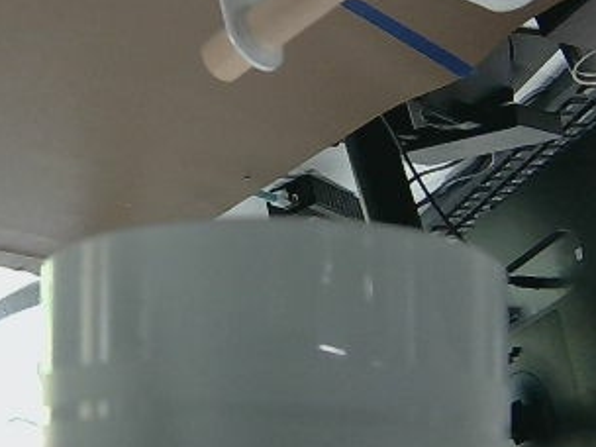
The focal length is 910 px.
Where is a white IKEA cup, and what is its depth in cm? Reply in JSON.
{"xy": [281, 398], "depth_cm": 9.9}
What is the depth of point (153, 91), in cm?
56.1
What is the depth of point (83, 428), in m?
0.109
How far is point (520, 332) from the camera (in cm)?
66.0
